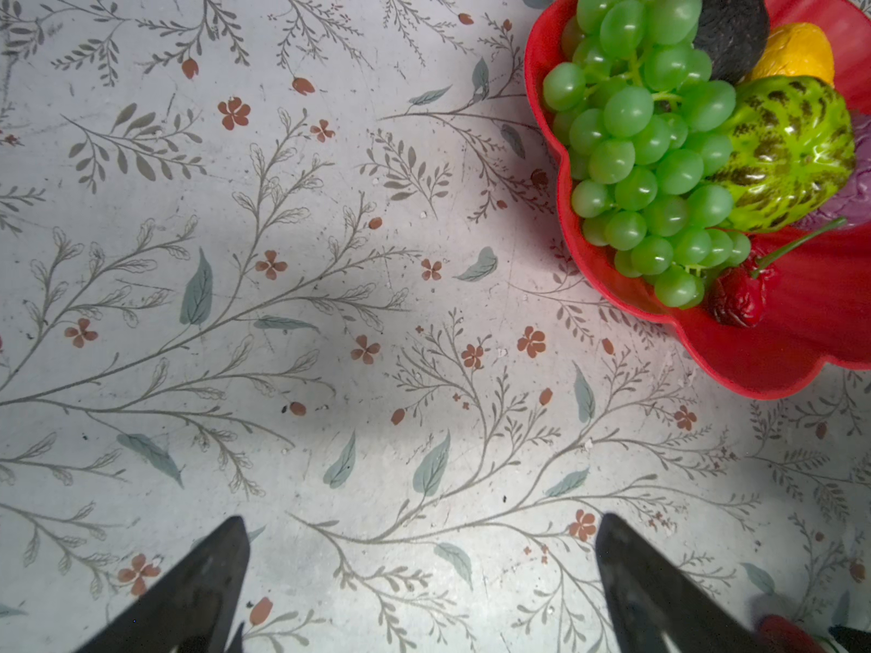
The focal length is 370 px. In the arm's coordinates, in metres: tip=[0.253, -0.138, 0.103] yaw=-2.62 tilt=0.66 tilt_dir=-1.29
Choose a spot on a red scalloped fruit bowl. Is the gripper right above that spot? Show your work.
Red scalloped fruit bowl: pixel (842, 305)
Where the gripper would land: (382, 470)
Error right in the image ≈ 0.260 m
Error up in the image ≈ 0.081 m
Image right, in the arm's axes = (cos(yaw), sin(yaw)) = (cos(-2.62), sin(-2.62)) = (-0.867, -0.498)
Image up, in the arm's axes = (-sin(yaw), cos(yaw)) = (0.498, -0.867)
Move = error right × image right + error up × image up = 0.260 × (-0.867, -0.498) + 0.081 × (0.498, -0.867) = (-0.185, -0.200) m
Goal = tip + move = (0.253, -0.138) + (-0.185, -0.200) = (0.068, -0.338) m
Length of the move = √((-0.185)² + (-0.200)²) = 0.272 m
Lined up (within 0.02 m)? 0.272 ≥ 0.02, so no
